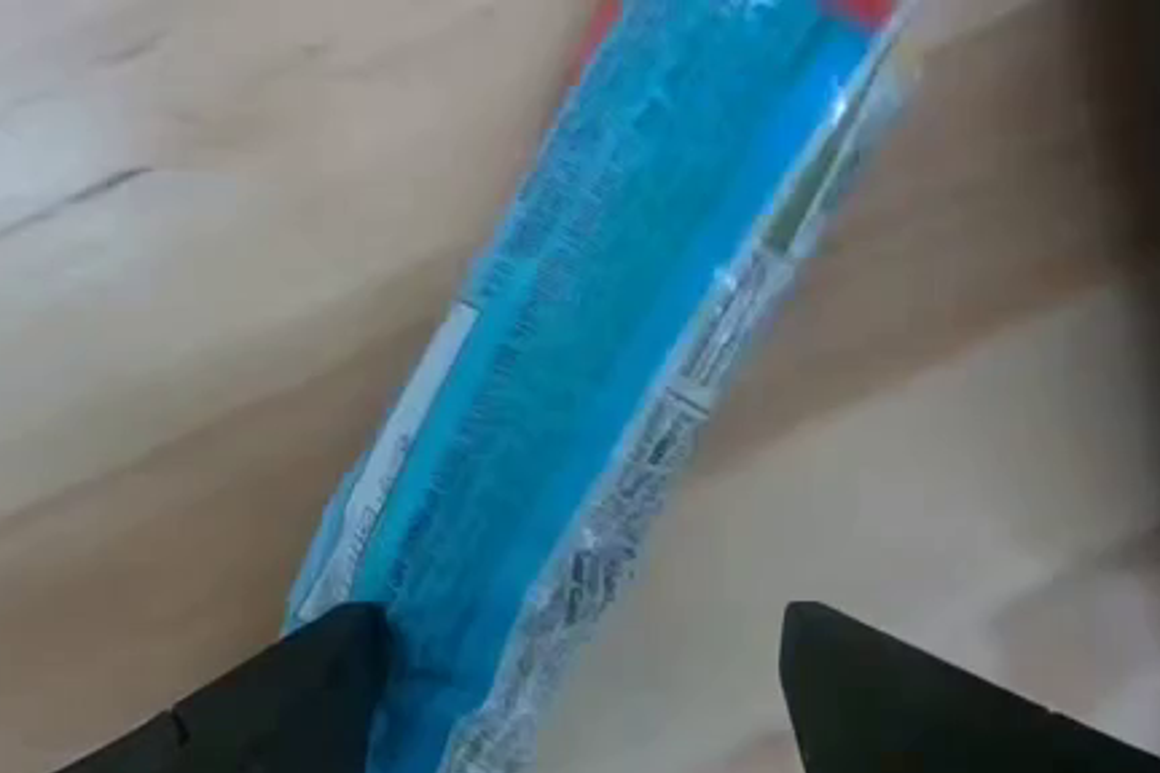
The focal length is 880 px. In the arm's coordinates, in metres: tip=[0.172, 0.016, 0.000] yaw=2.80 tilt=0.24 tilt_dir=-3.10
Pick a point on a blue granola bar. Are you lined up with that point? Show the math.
Blue granola bar: pixel (589, 403)
Where the gripper would land: (537, 577)
Gap right in the picture: about 0.000 m
Gap up in the picture: about 0.030 m
Picture right, in the arm's axes = (cos(yaw), sin(yaw)) = (cos(2.80), sin(2.80)) = (-0.942, 0.335)
Picture up, in the arm's axes = (-sin(yaw), cos(yaw)) = (-0.335, -0.942)
Move = gap right * picture right + gap up * picture up = 0.000 * (-0.942, 0.335) + 0.030 * (-0.335, -0.942) = (-0.010, -0.028) m
Target = tip + move = (0.172, 0.016) + (-0.010, -0.028) = (0.162, -0.012) m
Length of the move = sqrt((-0.010)^2 + (-0.028)^2) = 0.030 m
Lined up (within 0.02 m)? 0.030 >= 0.02, so no
